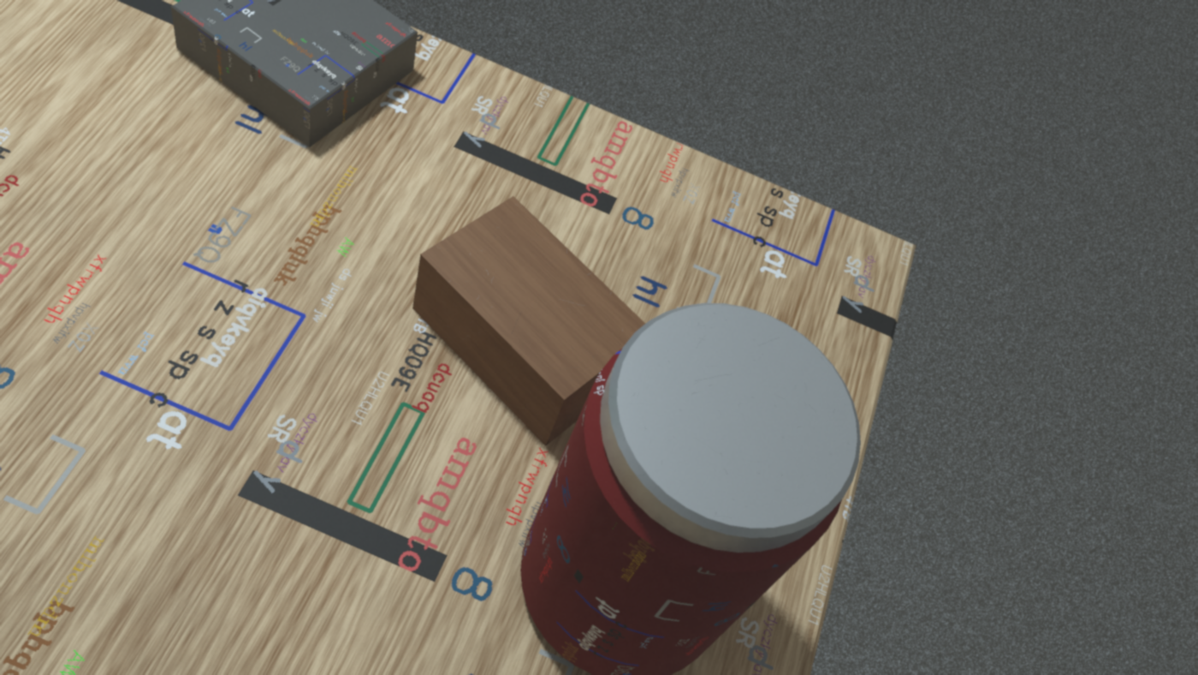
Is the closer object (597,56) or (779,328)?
(779,328)

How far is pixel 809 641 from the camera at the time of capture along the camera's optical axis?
446 millimetres

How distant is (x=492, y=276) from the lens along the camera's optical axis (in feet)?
1.494

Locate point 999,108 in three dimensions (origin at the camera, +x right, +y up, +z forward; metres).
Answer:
(0.719, 0.411, 1.994)

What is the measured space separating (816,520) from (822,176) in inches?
61.31

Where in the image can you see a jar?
[687,488]

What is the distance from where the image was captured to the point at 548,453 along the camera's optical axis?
0.465 m

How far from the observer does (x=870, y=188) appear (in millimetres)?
1817

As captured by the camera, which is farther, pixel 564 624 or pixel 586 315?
pixel 586 315

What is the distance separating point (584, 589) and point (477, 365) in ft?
0.444

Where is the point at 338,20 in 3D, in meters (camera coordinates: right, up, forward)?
(-0.124, 0.151, 0.530)

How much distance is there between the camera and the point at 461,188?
528 mm

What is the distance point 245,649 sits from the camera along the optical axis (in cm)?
39.7

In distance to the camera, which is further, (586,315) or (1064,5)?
(1064,5)

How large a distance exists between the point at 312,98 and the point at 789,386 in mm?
280

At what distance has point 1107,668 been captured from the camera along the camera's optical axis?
1.450 m

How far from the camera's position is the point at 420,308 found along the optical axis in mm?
481

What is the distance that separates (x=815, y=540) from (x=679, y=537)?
0.143 ft
